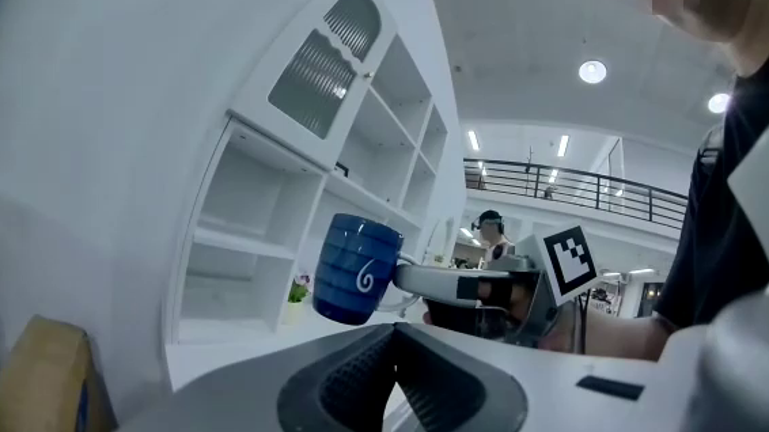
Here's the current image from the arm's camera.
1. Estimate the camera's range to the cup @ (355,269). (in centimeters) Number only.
17.3
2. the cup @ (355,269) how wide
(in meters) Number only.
0.072
